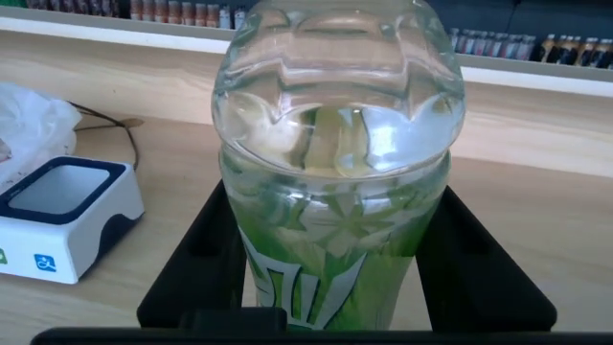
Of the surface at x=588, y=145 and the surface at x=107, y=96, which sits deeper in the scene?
surface at x=107, y=96

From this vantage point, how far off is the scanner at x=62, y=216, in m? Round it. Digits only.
0.27

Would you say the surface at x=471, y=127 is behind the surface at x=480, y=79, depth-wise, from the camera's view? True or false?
true

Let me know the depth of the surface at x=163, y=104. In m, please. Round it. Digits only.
0.61

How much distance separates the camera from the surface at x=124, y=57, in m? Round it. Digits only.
0.57

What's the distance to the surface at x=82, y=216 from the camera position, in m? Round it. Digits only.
0.27

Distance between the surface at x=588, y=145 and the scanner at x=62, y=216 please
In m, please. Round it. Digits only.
0.70

